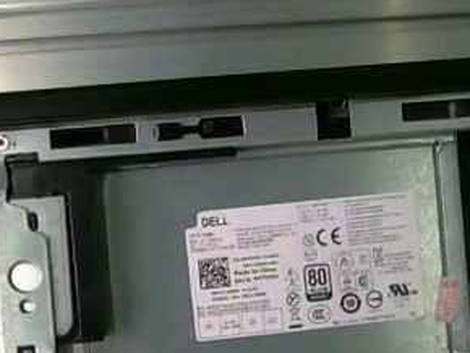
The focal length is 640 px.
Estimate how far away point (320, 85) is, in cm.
20.3
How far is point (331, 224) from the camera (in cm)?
21.3
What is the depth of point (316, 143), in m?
0.21
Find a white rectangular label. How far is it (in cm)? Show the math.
Position in the image: (324, 263)
Edge pixels: (189, 278), (418, 253)
Apparent span = sqrt((418 - 189)**2 + (278 - 253)**2) = 230 px
Real span ~ 7.7 cm
Distance from the camera = focal length * real span / apparent span = 640 * 7.7 / 230 = 21.4 cm
